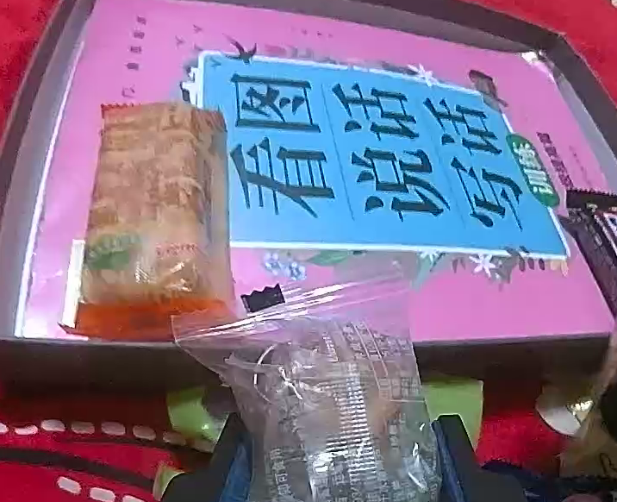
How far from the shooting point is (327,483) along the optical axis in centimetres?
9.1

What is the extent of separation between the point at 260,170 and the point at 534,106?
18.9 centimetres

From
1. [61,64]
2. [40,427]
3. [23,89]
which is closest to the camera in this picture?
[40,427]

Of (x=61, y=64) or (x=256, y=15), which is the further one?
(x=256, y=15)

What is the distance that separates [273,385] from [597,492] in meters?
0.12

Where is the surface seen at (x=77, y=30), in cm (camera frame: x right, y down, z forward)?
(-11.1, -10.6, 22.1)

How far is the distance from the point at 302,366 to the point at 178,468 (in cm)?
6.3

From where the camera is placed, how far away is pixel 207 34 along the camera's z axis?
0.26 metres

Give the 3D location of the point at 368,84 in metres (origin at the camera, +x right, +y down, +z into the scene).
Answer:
(0.030, -0.086, 0.264)

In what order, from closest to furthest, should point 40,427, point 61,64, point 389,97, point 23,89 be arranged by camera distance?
point 40,427 → point 23,89 → point 61,64 → point 389,97

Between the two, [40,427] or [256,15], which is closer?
[40,427]

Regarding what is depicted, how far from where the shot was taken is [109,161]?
0.17 meters

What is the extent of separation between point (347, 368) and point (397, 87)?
201 mm

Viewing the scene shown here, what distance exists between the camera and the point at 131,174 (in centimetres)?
16.2

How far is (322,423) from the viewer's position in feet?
0.32

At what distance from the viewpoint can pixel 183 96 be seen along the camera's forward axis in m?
0.23

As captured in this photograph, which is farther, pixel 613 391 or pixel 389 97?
pixel 389 97

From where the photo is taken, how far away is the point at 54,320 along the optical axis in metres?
0.15

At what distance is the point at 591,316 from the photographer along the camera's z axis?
0.698ft

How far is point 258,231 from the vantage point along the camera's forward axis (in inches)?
7.58

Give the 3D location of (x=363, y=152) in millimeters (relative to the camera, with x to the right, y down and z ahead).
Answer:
(24, -44, 231)

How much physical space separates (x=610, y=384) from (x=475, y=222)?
11.6 cm
